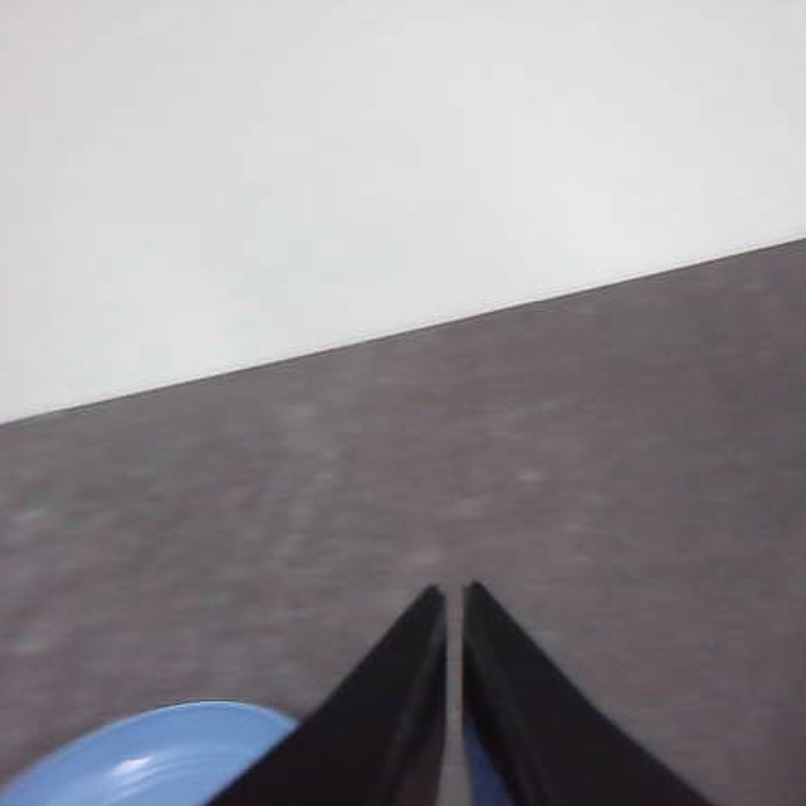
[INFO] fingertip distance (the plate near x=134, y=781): 33 centimeters.
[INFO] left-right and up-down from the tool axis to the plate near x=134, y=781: 14 centimeters to the left, 22 centimeters down.
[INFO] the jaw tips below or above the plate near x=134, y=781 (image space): Above.
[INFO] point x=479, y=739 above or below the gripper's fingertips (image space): Below.
